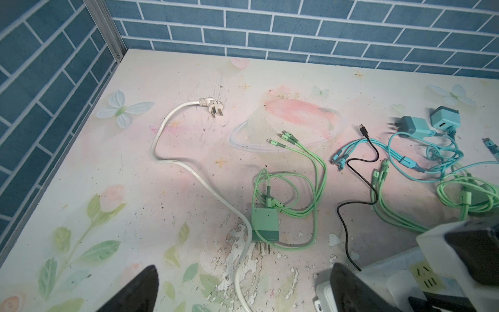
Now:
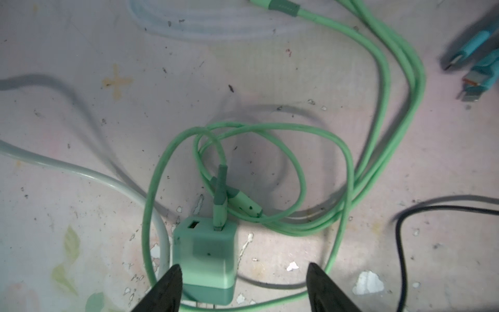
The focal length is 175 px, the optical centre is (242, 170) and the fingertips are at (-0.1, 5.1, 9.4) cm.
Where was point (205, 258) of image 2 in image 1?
[267, 217]
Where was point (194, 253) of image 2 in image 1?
[261, 216]
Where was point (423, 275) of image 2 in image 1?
[353, 233]
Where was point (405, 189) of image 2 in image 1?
[333, 198]
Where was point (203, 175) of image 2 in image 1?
[257, 194]
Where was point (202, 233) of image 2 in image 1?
[264, 208]
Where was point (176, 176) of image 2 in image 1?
[244, 196]
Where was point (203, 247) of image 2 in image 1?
[265, 213]
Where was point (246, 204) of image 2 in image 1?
[278, 202]
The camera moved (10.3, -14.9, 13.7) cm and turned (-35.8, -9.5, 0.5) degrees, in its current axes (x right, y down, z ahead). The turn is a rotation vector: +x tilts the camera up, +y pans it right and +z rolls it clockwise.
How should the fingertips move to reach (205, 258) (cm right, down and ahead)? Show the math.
Same point in image 1: (267, 217)
Lens distortion: small
With the camera's turn undone = (267, 217) rotated by (35.8, 9.5, -0.5) degrees = (300, 103)
Parallax in y = 103 - 258 = -155 px
Pixels from centre = 103 - 170 = -67 px
Depth = (focal length · move down - pixels from centre · move ahead) / parallax = (175 · (-14.9) - (-67) · 13.7) / (-155) = (-2607.5 - (-917.9)) / (-155) = -1689.6 / (-155) = 10.9 cm
Right of the camera ≈ -2.3 cm
Down from the camera ≈ 5.1 cm
From the fingertips = (right, down, depth) - fingertips = (-2.3, 5.1, 10.9) - (-0.1, 5.1, 9.4) = (-2.2, 0.0, 1.5) cm
If I closed now, would that point be between the fingertips? maybe
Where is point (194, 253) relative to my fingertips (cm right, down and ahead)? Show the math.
Same point in image 1: (261, 216)
Lens distortion: small
With the camera's turn undone = (261, 216) rotated by (35.8, 9.5, -0.5) degrees = (293, 102)
Parallax in y = 102 - 253 = -151 px
Pixels from centre = 102 - 170 = -68 px
Depth = (focal length · move down - pixels from centre · move ahead) / parallax = (175 · (-14.9) - (-68) · 13.7) / (-151) = (-2607.5 - (-931.6)) / (-151) = -1675.9 / (-151) = 11.1 cm
Right of the camera ≈ -3.0 cm
Down from the camera ≈ 4.9 cm
From the fingertips = (right, down, depth) - fingertips = (-3.0, 4.9, 11.1) - (-0.1, 5.1, 9.4) = (-2.9, -0.2, 1.7) cm
If I closed now, would that point be between the fingertips? no
